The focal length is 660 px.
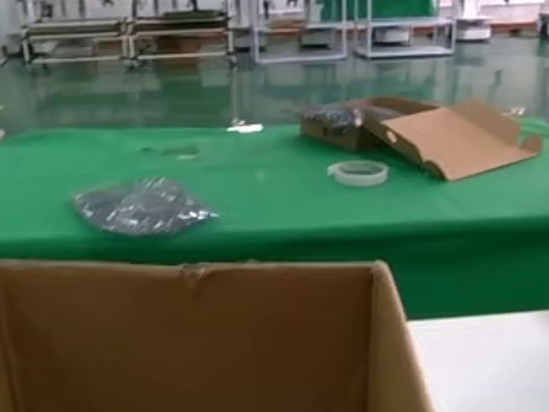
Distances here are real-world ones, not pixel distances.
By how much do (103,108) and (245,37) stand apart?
2313 mm

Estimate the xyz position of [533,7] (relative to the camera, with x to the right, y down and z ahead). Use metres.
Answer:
(2.915, -2.242, 7.595)

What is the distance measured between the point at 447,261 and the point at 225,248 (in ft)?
1.004

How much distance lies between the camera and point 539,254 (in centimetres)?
93.5

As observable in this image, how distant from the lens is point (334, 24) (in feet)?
20.755

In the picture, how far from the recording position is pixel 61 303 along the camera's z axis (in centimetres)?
38.1

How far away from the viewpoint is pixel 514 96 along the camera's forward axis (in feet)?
15.596

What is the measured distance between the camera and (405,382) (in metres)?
0.319

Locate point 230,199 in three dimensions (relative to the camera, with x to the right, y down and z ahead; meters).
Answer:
(-0.067, -0.010, 1.000)

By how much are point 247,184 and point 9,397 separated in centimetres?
69.2

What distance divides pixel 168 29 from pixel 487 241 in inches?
220.98

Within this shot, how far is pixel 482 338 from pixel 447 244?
1.072 feet

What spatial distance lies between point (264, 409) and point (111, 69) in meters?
6.176

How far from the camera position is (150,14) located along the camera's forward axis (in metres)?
6.417

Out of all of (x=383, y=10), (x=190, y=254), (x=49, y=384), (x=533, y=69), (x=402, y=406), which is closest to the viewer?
(x=402, y=406)

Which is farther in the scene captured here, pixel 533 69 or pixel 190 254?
pixel 533 69

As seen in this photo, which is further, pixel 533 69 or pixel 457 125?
pixel 533 69

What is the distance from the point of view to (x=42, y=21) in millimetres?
6461

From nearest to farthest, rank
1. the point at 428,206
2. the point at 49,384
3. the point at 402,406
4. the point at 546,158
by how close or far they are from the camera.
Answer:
the point at 402,406 → the point at 49,384 → the point at 428,206 → the point at 546,158

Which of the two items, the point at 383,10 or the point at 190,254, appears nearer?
the point at 190,254

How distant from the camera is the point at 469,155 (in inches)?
44.43

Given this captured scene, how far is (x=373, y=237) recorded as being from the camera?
902 mm

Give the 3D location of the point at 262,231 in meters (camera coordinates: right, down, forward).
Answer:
(-0.017, 0.034, 0.889)
